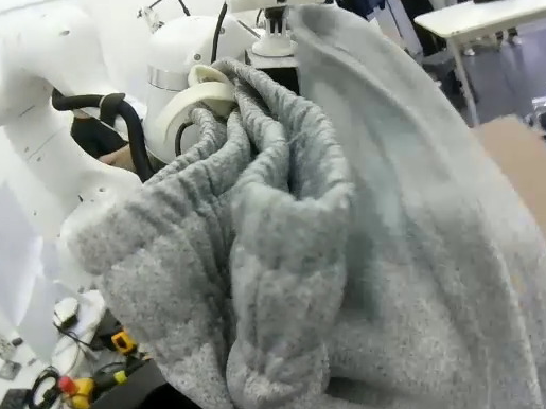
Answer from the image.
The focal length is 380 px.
**Question:** For my depth test, please say which of the spot at column 135, row 362 and the spot at column 162, row 19 is the farther object. Answer in a sentence.
**Answer:** Of the spot at column 135, row 362 and the spot at column 162, row 19, the one sitting further away is the spot at column 162, row 19.

**Question:** Guess how far the spot at column 540, row 117 is from the lens. Give it in inches. Answer in a sentence.
**Answer:** From the viewpoint of this photo, the spot at column 540, row 117 is 73.3 inches away.

**Question:** The spot at column 105, row 308 further away than the spot at column 76, row 368? True or false?
**Answer:** true

**Question:** closest to cam between the spot at column 512, row 48 and the spot at column 86, row 303? Answer in a sentence.
**Answer:** Checking the spot at column 512, row 48 against the spot at column 86, row 303, the one with less depth is the spot at column 86, row 303.

**Question:** So how far is the spot at column 540, row 117 from the spot at column 86, row 303? Give it in inches. Answer in a sentence.
**Answer:** Measured in 3D, the distance from the spot at column 540, row 117 to the spot at column 86, row 303 is 96.0 inches.

